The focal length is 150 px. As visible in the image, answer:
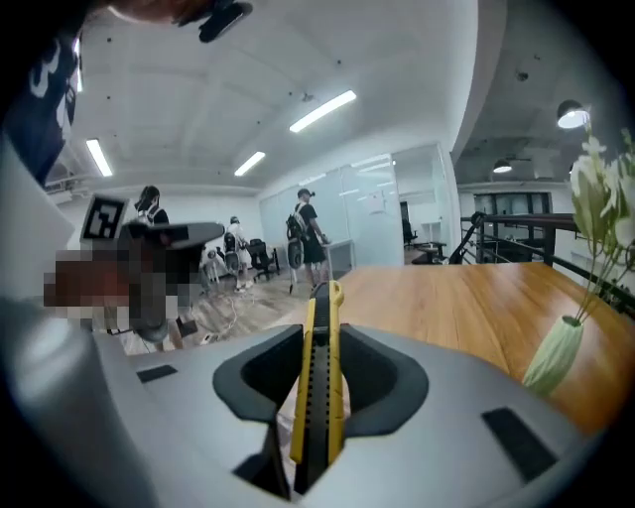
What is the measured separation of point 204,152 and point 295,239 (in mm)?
4163

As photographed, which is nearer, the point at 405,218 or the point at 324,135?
the point at 324,135

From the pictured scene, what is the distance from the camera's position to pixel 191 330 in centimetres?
177.0

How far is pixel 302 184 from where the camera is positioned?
393.9 centimetres

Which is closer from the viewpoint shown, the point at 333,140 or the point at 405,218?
the point at 333,140

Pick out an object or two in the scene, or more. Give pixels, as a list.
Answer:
- pale green vase (553, 356)

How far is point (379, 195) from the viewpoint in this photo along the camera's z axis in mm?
2850

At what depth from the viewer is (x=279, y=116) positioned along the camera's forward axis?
8.736 ft

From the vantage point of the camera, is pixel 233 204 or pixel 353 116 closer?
pixel 353 116

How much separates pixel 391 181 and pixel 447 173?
1.069 meters

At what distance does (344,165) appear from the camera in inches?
122.91

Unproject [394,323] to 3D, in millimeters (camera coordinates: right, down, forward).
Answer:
(246, 234, 430)

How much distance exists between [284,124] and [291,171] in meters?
1.352

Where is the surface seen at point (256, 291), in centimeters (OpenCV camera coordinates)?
(-141.8, 88.9, 320.8)

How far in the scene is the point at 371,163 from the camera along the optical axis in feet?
9.149

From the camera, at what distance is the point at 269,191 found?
4.829 m

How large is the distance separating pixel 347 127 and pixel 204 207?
476.4 cm

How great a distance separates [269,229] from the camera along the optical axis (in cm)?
524.0
